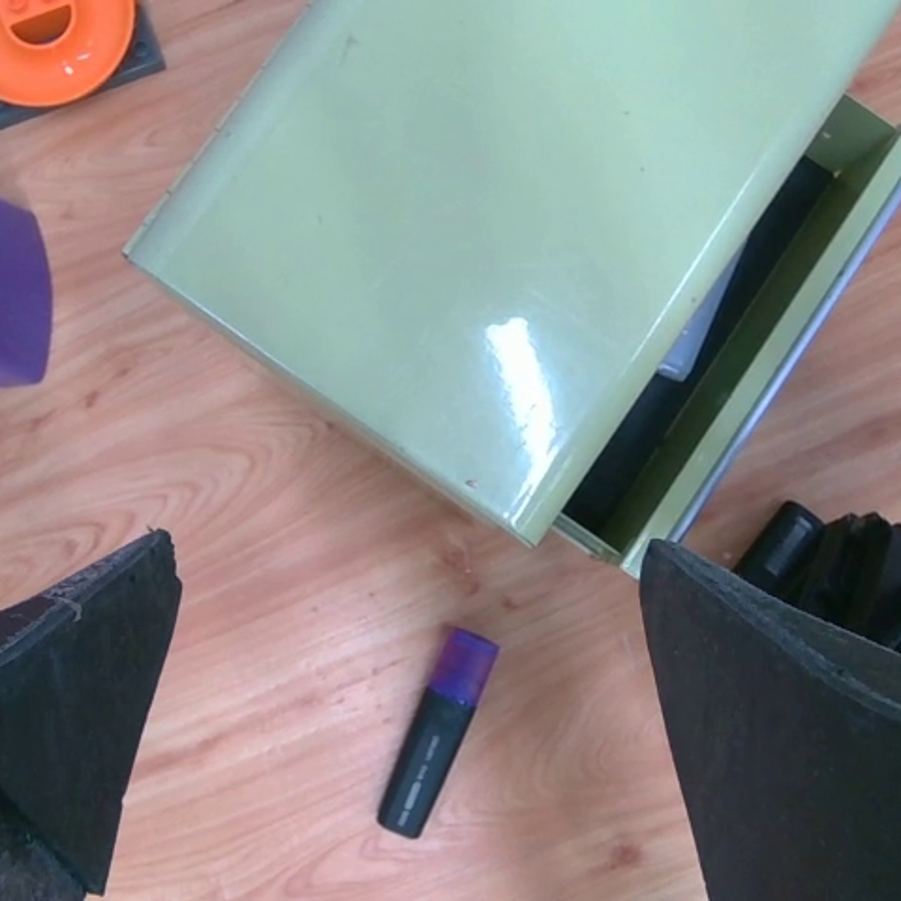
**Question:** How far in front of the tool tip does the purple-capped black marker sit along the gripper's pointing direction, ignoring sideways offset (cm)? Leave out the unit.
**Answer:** 7.5

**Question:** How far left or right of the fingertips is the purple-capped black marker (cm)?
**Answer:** right by 1.8

